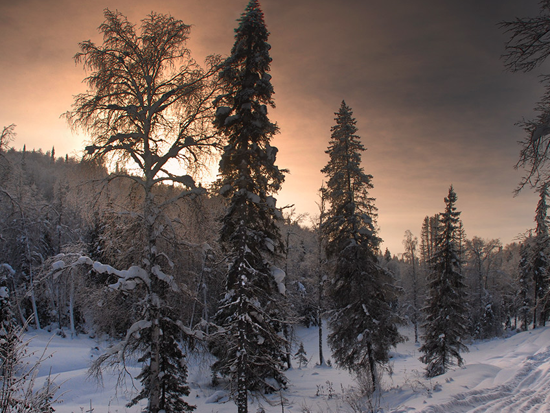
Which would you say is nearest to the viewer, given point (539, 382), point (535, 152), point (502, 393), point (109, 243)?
point (535, 152)

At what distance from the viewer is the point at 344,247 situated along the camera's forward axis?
16865mm

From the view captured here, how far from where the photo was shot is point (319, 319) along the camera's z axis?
2591cm

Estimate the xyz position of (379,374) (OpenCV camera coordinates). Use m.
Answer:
(6.23, 9.89, 17.08)

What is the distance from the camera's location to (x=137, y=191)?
35.5 ft

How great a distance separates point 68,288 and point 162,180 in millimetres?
33859

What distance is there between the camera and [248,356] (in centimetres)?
1059

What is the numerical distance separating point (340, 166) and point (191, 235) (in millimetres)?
10349

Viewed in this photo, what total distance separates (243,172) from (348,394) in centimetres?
1152

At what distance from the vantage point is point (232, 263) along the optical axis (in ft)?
37.0

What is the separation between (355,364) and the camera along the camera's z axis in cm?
1640

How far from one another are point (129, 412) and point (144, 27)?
17.0 meters

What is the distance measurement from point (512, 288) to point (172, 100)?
60929 millimetres

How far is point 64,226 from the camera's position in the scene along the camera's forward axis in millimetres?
36722

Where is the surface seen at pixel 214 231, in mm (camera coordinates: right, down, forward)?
(-2279, 969, 11932)

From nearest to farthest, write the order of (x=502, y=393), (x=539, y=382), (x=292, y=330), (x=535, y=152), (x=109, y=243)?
(x=535, y=152) < (x=109, y=243) < (x=502, y=393) < (x=539, y=382) < (x=292, y=330)

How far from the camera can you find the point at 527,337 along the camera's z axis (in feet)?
110

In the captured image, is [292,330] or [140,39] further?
[292,330]

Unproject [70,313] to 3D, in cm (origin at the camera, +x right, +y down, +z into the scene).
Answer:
(-2226, 1182, 3481)

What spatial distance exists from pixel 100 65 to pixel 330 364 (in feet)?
87.4

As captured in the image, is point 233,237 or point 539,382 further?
point 539,382

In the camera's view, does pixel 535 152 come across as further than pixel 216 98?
No

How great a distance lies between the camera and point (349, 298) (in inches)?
662
